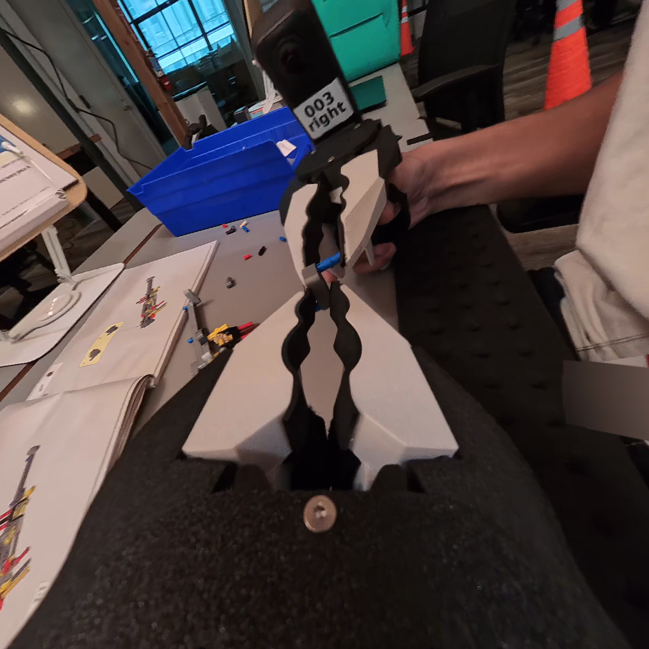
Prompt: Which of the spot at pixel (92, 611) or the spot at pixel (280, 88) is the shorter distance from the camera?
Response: the spot at pixel (92, 611)

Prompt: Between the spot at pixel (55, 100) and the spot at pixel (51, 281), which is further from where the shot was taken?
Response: the spot at pixel (51, 281)

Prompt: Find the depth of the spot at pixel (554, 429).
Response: 0.138 m

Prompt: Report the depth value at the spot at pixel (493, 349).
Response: 0.175 m

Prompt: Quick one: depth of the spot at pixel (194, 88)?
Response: 4.524 m

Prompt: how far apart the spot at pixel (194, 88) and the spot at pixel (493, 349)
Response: 6.290 m

